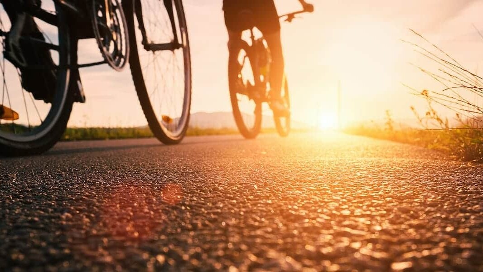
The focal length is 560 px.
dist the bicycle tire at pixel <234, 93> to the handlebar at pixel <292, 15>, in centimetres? I get 77.0 centimetres.
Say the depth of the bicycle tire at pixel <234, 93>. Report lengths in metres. I'd say 3.941 metres.
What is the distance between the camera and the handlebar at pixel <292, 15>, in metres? 4.165 metres from the camera.
